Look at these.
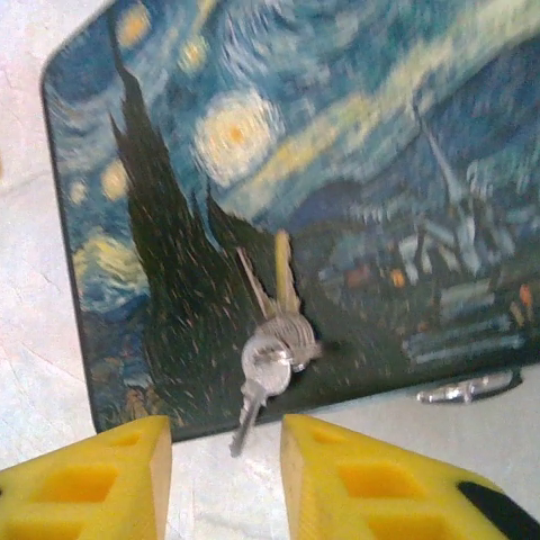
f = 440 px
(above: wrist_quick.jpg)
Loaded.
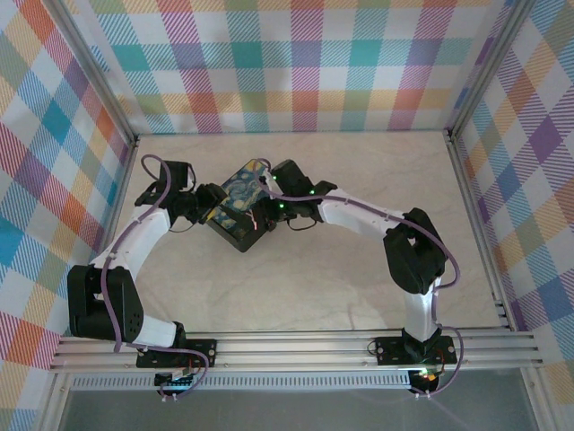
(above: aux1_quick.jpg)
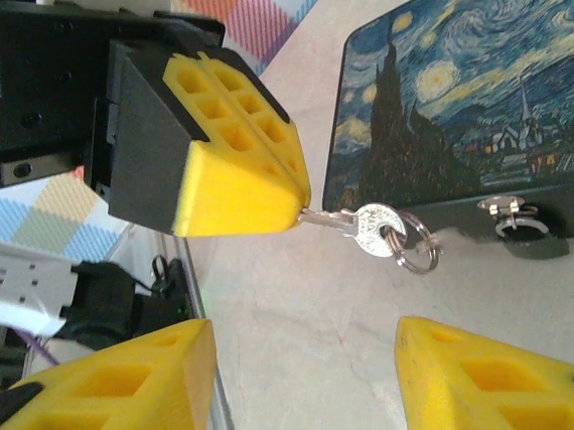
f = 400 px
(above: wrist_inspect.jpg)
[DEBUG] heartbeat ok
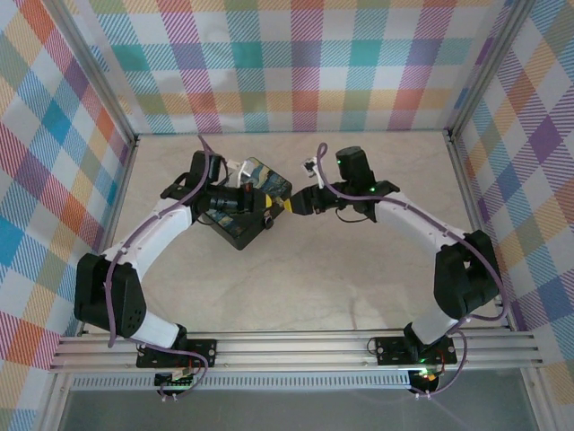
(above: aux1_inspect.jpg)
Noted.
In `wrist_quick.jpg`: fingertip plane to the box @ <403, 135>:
55 mm
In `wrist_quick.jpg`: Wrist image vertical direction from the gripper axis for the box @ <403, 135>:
up
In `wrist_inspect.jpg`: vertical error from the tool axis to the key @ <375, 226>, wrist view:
9 mm up
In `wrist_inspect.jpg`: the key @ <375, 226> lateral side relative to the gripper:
right
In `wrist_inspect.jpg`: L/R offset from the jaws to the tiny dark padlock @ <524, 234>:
129 mm right
